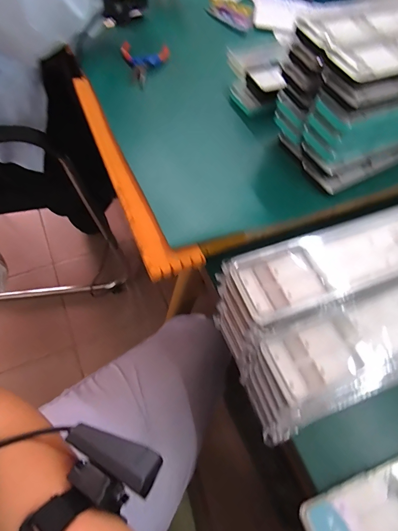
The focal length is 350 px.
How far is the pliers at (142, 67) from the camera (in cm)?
58.4
